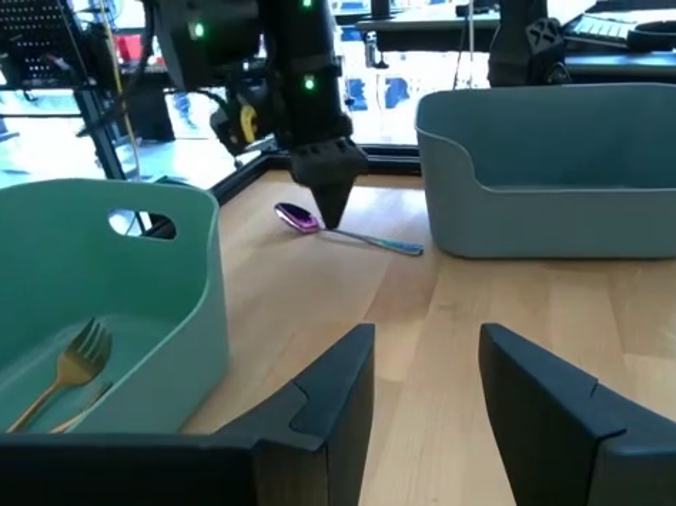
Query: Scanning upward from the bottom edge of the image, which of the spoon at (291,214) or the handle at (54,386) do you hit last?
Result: the spoon
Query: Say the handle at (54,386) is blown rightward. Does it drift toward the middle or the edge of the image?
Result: the middle
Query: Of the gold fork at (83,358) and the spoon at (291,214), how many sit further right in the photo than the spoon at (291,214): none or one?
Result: none
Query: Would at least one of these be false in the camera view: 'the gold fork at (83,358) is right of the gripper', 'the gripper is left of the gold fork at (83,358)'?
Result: yes
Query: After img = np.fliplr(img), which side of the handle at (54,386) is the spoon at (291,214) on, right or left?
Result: left
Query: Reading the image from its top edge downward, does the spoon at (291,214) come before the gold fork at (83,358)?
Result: yes
